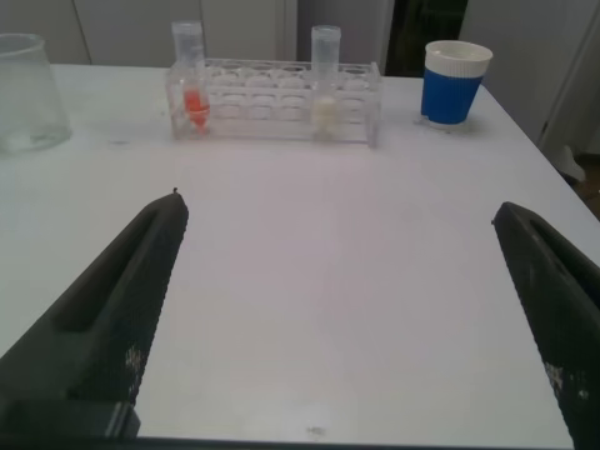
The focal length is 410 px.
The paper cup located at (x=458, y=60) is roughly 0.064 m across.
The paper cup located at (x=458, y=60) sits 0.455 m from the camera.
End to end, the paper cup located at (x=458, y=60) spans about 0.101 m.
